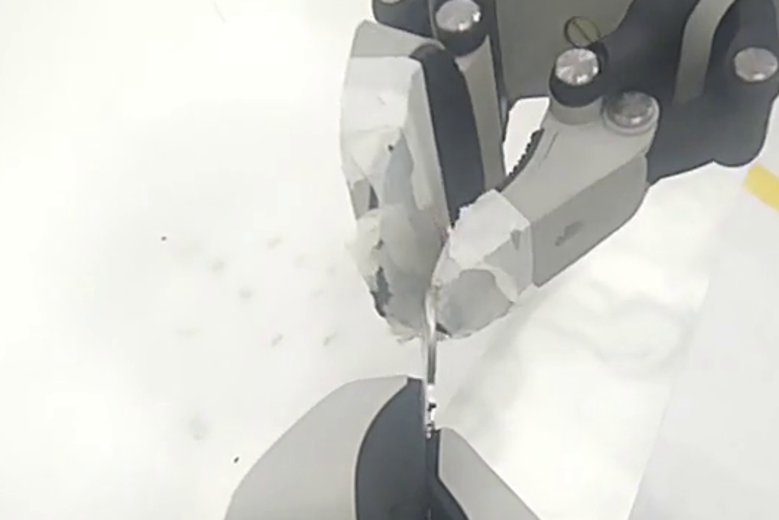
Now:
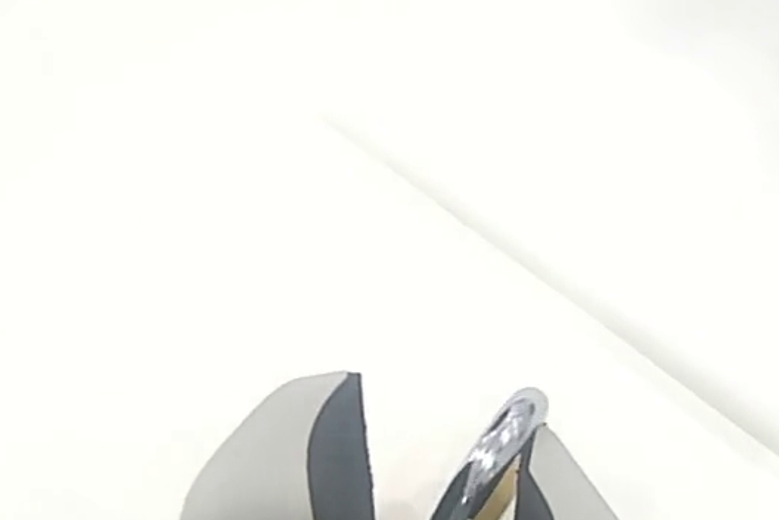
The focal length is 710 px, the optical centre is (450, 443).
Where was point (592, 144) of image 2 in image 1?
[0, 433]
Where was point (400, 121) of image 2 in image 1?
out of view
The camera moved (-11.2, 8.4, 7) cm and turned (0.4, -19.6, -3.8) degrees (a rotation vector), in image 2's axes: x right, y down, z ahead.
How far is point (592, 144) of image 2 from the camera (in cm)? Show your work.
Same point in image 1: (0, 433)
Lens distortion: too large to triangulate
Depth by eye ~ 21.9 cm
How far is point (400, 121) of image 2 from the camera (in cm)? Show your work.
Same point in image 1: out of view, so can't triangulate
Depth by eye ~ 21.8 cm
